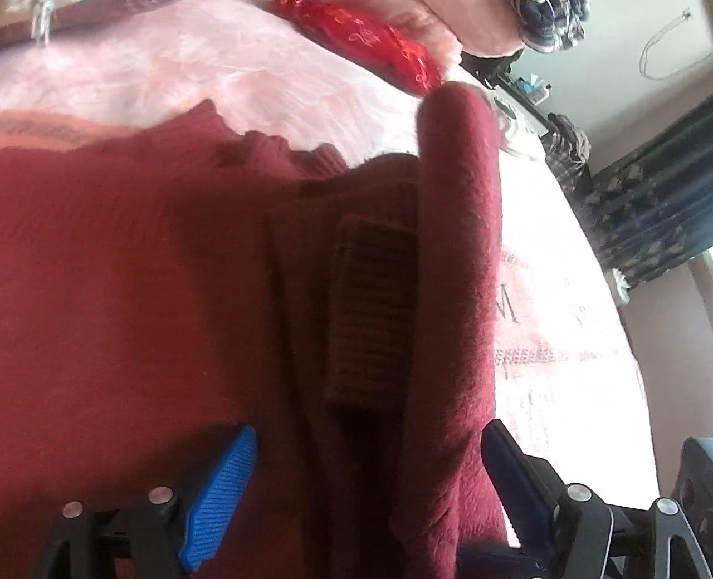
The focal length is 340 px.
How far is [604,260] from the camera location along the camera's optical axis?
180.2cm

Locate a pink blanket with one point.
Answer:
(553, 343)

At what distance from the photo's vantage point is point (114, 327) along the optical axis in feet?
0.341

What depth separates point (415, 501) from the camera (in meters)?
0.093

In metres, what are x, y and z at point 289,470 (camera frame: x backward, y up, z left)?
(-0.113, -0.066, 0.026)

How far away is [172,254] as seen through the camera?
0.417 feet

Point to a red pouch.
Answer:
(369, 37)

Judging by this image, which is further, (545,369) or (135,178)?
(545,369)

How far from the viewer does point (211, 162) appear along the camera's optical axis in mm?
180

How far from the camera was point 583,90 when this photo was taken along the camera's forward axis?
146.3 centimetres

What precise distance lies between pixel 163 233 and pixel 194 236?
0.047 feet

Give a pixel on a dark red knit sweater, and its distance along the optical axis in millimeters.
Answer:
(90, 299), 102 millimeters

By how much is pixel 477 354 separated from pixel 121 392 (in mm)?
120

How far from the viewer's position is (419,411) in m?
0.099

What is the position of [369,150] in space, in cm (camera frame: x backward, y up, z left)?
(-29.9, 13.0, -1.1)

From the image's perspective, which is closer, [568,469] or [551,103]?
[568,469]

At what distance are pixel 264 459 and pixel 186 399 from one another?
0.036 metres

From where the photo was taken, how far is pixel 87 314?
3.92 inches

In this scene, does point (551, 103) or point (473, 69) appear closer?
point (473, 69)

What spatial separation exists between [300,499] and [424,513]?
0.047m
